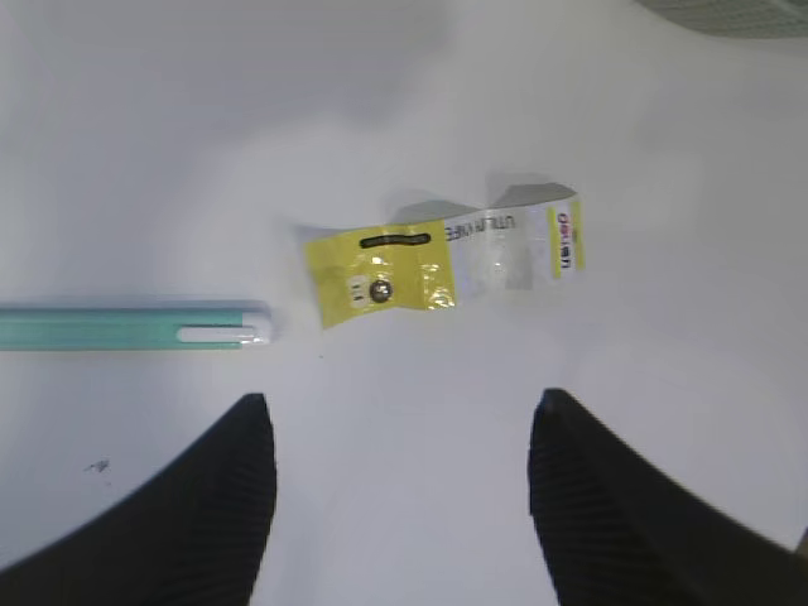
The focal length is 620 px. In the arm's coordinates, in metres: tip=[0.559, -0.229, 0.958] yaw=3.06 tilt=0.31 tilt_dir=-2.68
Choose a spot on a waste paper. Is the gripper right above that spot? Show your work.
Waste paper: at (442, 269)
Spot straight below the gripper: (295, 244)
Gap right in the image ≈ 0.061 m
Gap up in the image ≈ -0.011 m
Image right, in the arm's axes = (cos(yaw), sin(yaw)) = (cos(3.06), sin(3.06)) = (-0.997, 0.082)
Image up, in the arm's axes = (-sin(yaw), cos(yaw)) = (-0.082, -0.997)
Move = gap right · image right + gap up · image up = 0.061 · (-0.997, 0.082) + (-0.011) · (-0.082, -0.997) = (-0.060, 0.016) m
New position = tip + move = (0.559, -0.229) + (-0.060, 0.016) = (0.499, -0.213) m
Distance to move = √((-0.060)² + 0.016²) = 0.062 m
Lined up (within 0.02 m)? 0.062 ≥ 0.02, so no
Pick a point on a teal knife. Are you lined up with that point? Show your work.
Teal knife: at (128, 326)
Spot straight below the gripper: (295, 244)
Gap right in the image ≈ -0.068 m
Gap up in the image ≈ -0.027 m
Image right, in the arm's axes = (cos(yaw), sin(yaw)) = (cos(3.06), sin(3.06)) = (-0.997, 0.082)
Image up, in the arm's axes = (-sin(yaw), cos(yaw)) = (-0.082, -0.997)
Move = gap right · image right + gap up · image up = -0.068 · (-0.997, 0.082) + (-0.027) · (-0.082, -0.997) = (0.070, 0.021) m
New position = tip + move = (0.559, -0.229) + (0.070, 0.021) = (0.629, -0.208) m
Distance to move = √(0.070² + 0.021²) = 0.073 m
Lined up (within 0.02 m)? 0.073 ≥ 0.02, so no
